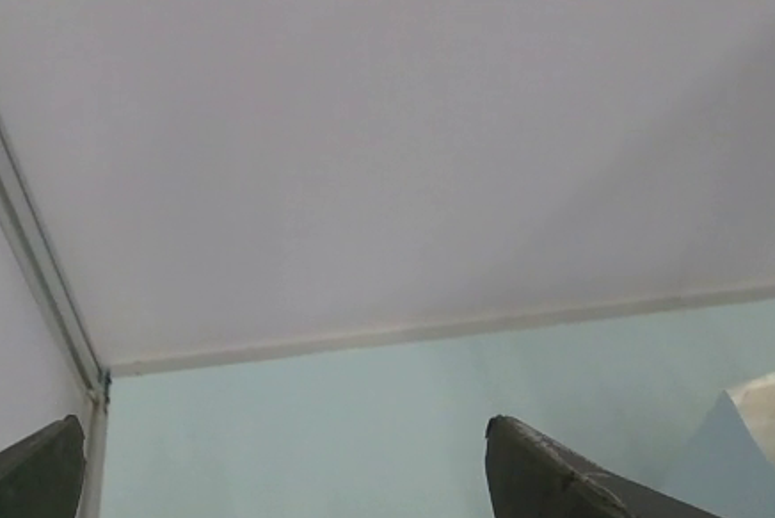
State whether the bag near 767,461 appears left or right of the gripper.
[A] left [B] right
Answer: [B]
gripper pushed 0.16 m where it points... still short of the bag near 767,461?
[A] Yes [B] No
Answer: [B]
